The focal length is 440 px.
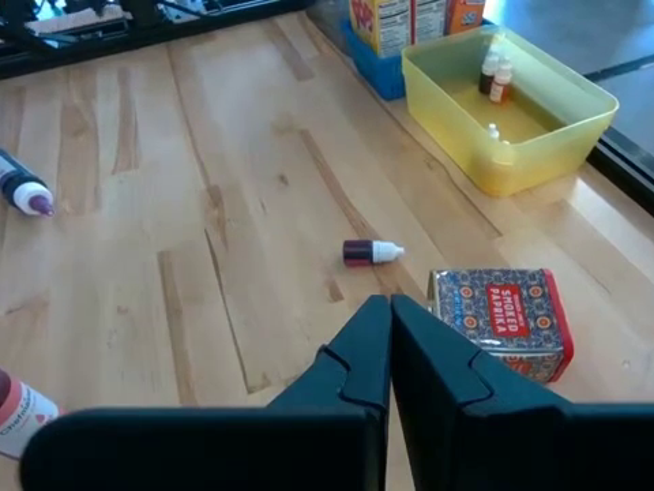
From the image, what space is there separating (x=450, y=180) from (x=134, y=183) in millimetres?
312

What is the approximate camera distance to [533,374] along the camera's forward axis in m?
0.264

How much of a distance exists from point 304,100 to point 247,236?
0.212 metres

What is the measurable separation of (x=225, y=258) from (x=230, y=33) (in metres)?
0.426

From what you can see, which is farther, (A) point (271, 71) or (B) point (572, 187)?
(A) point (271, 71)

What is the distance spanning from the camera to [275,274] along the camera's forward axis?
364mm

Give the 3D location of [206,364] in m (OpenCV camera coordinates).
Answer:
(-0.085, 0.085, 0.319)

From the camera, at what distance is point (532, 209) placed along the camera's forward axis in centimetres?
38.1

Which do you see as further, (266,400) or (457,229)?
(457,229)

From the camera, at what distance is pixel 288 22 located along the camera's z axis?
2.174 feet

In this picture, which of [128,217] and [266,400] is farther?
[128,217]

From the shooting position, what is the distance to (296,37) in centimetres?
62.8

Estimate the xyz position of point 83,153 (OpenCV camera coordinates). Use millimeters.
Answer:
(-265, -100, 497)

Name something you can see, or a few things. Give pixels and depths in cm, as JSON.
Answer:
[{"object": "spice tin", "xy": [500, 321], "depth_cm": 26.9}]

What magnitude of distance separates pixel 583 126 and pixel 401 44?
0.692 feet

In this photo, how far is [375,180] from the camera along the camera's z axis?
0.424 meters

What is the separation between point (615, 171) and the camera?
38.6cm

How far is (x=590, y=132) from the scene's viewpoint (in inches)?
14.25
